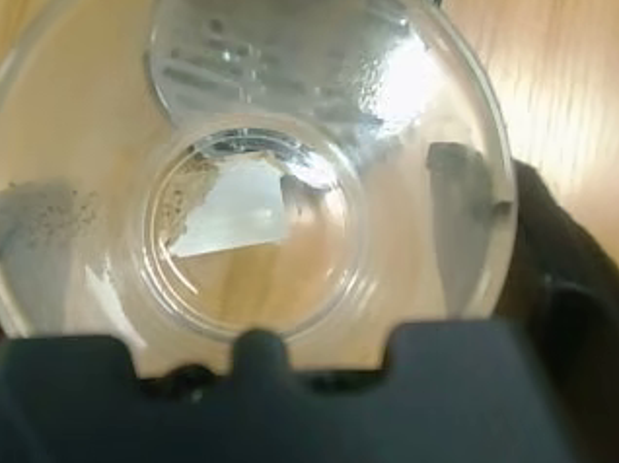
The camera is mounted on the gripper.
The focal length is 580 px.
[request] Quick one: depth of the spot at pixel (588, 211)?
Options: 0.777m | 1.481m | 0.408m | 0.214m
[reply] 0.214m
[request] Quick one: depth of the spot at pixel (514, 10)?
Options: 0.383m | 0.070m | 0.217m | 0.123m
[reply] 0.217m
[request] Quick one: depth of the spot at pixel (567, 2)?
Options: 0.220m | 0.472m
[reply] 0.220m
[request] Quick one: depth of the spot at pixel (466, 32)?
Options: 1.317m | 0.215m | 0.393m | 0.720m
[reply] 0.215m
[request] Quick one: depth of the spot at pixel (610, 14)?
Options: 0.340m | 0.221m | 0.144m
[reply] 0.221m
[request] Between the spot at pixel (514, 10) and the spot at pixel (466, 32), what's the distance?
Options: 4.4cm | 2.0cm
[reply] 2.0cm
